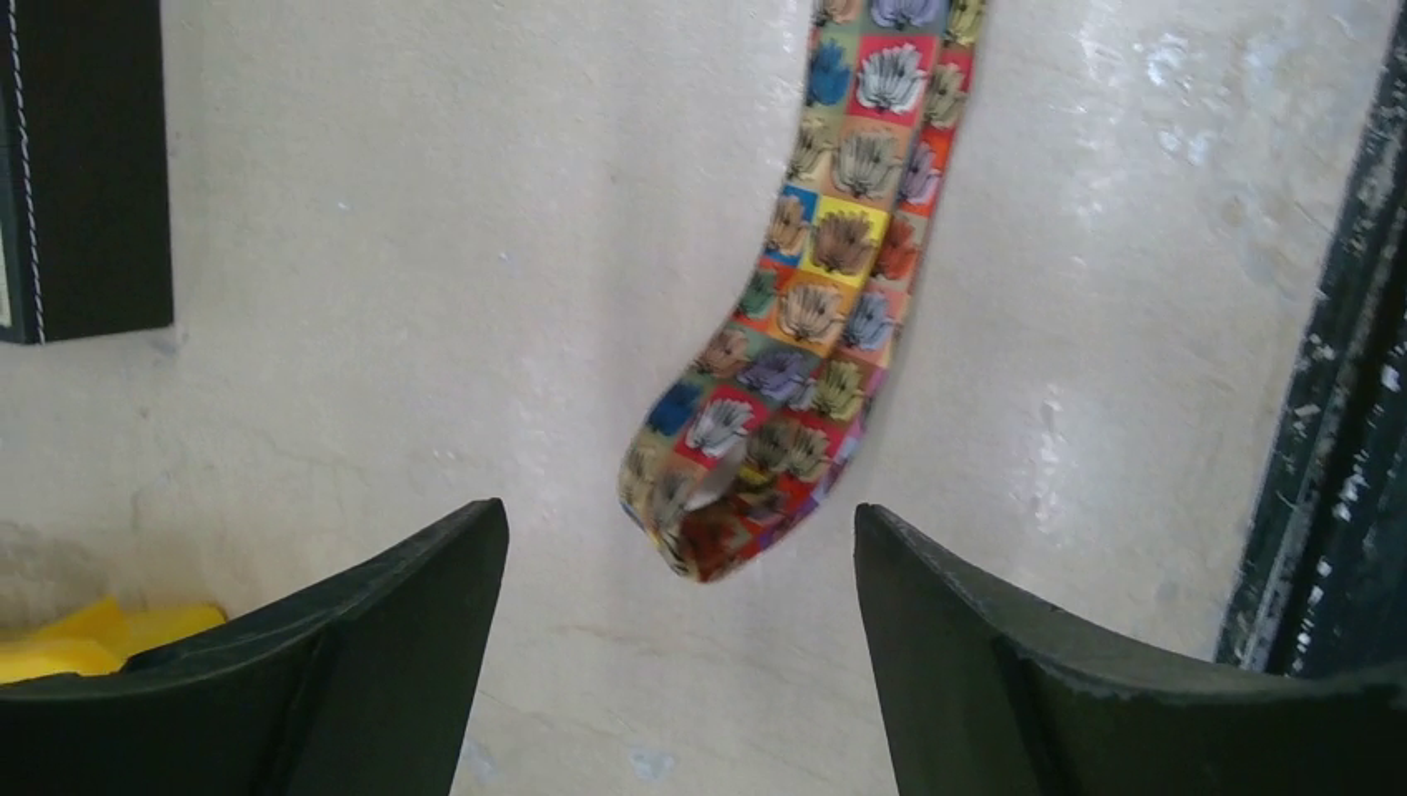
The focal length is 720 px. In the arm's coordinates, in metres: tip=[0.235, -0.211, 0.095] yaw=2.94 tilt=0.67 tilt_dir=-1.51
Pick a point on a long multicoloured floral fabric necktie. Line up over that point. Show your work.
Long multicoloured floral fabric necktie: at (769, 398)
Spot straight below the gripper: (732, 438)
Error right in the picture ≈ 0.010 m
Error up in the picture ≈ 0.011 m
Picture right, in the arm's axes = (cos(yaw), sin(yaw)) = (cos(2.94), sin(2.94)) = (-0.980, 0.200)
Picture up, in the arm's axes = (-sin(yaw), cos(yaw)) = (-0.200, -0.980)
Move = error right × picture right + error up × picture up = 0.010 × (-0.980, 0.200) + 0.011 × (-0.200, -0.980) = (-0.012, -0.009) m
Target = tip + move = (0.235, -0.211) + (-0.012, -0.009) = (0.223, -0.220) m
Distance to move = √((-0.012)² + (-0.009)²) = 0.015 m
Lined up already (within 0.02 m)? 0.015 < 0.02, so yes
